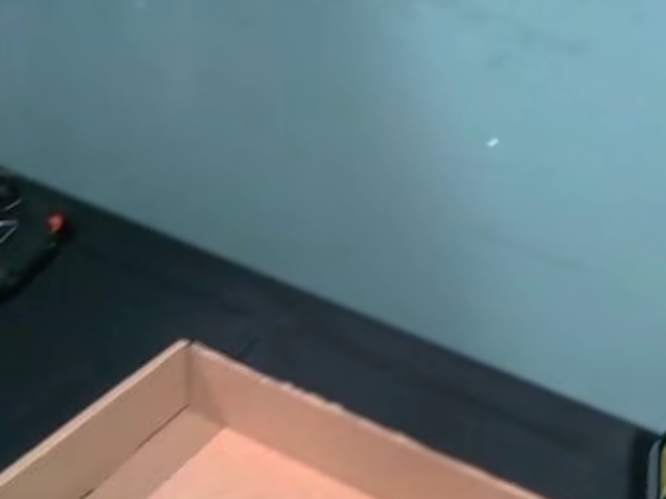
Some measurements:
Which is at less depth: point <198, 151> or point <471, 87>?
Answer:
Point <471, 87>.
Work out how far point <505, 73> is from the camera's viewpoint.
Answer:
615 millimeters.
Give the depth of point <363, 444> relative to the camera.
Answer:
303 millimeters.
